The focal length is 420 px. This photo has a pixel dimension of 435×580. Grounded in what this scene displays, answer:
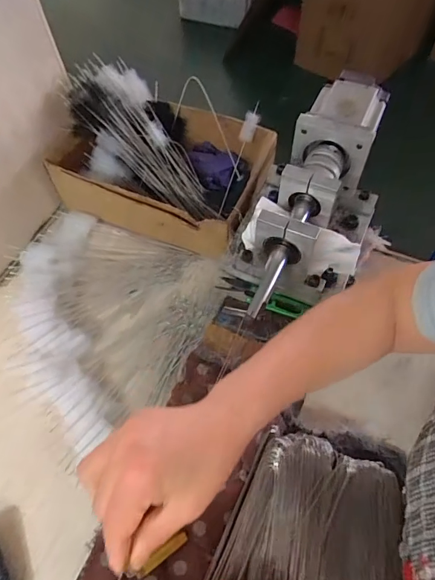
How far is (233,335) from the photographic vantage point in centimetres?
48.1

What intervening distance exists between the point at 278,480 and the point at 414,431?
183 mm

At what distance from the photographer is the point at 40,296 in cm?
52.2

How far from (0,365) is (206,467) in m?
0.32

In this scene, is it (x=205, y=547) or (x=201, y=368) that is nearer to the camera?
(x=205, y=547)

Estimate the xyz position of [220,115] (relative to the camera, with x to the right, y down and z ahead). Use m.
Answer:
(0.004, -0.257, 0.614)

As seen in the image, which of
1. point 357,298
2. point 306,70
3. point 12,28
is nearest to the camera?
point 357,298

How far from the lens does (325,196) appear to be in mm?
435

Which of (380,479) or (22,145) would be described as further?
(22,145)

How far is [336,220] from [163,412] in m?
0.34

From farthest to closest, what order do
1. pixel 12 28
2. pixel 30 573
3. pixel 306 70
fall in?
pixel 306 70 > pixel 12 28 > pixel 30 573

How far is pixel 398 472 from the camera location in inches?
16.84

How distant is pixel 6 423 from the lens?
465 millimetres

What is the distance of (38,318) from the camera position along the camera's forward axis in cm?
50.5

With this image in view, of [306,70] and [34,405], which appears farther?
[306,70]

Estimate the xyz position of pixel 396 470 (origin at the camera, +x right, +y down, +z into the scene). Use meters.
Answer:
(0.184, 0.187, 0.429)

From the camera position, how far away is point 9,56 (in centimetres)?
49.1

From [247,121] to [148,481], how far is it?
19.66 inches

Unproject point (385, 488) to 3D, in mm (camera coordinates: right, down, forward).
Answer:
(172, 203, 426)

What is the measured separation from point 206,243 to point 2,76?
31.4 cm

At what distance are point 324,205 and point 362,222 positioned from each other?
11.1cm

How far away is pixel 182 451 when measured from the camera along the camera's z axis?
26.8cm

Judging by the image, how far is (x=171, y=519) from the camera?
27.2 centimetres
